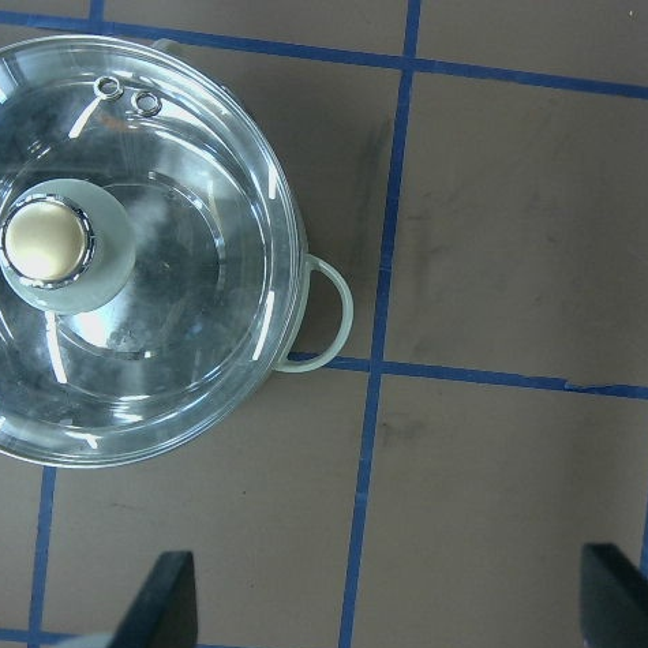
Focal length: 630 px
[INFO] claw alignment to the lid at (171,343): Left 5 inches / up 1 inch
[INFO] the lid offset from the fingertips along pointing direction: 10 inches
